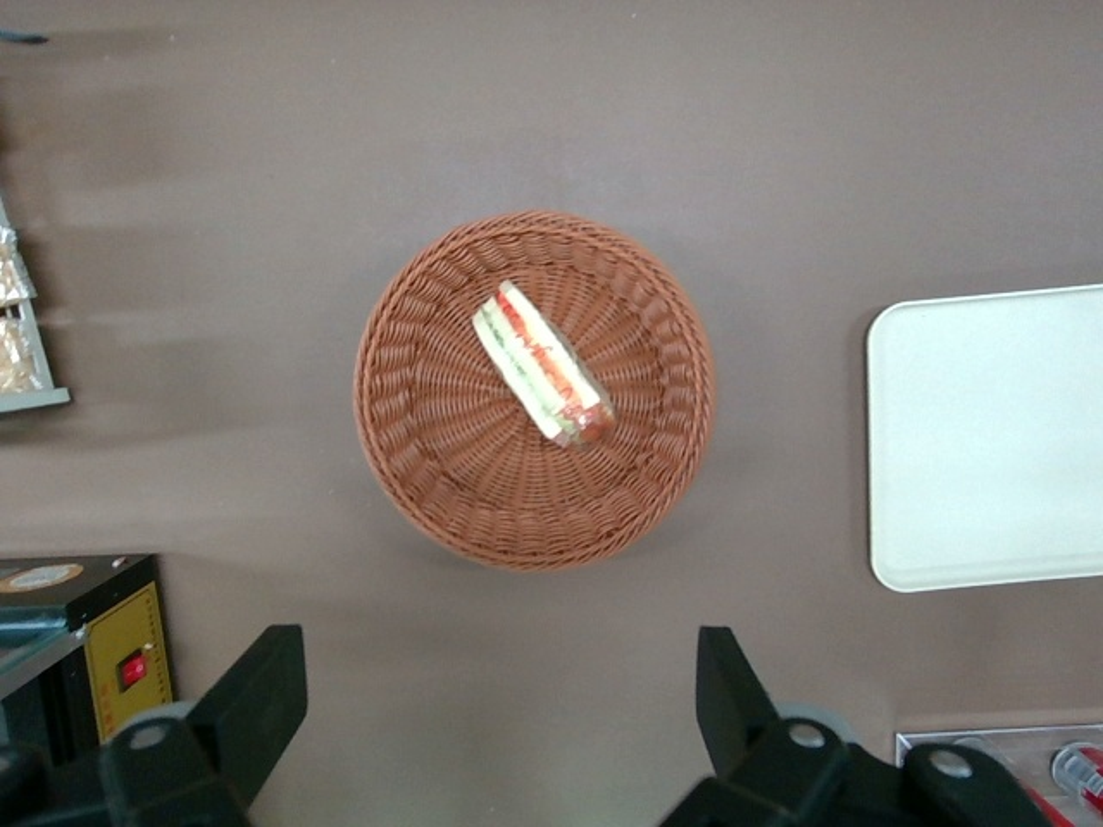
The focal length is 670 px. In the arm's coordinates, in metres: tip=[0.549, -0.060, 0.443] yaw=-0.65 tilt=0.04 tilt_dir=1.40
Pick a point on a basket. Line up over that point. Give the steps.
Basket: at (414, 448)
Going straight down, the gripper lands at: (549, 417)
Offset right in the image ≈ -0.119 m
Offset up in the image ≈ -0.024 m
Image right, in the arm's axes = (cos(yaw), sin(yaw)) = (cos(-0.65), sin(-0.65)) = (0.796, -0.605)
Image up, in the arm's axes = (-sin(yaw), cos(yaw)) = (0.605, 0.796)
Move = offset right × image right + offset up × image up = -0.119 × (0.796, -0.605) + (-0.024) × (0.605, 0.796) = (-0.109, 0.053) m
New position = tip + move = (0.549, -0.060) + (-0.109, 0.053) = (0.440, -0.007) m
Distance to move = √((-0.109)² + 0.053²) = 0.121 m
Lined up to begin with (within 0.02 m)? 0.121 ≥ 0.02, so no
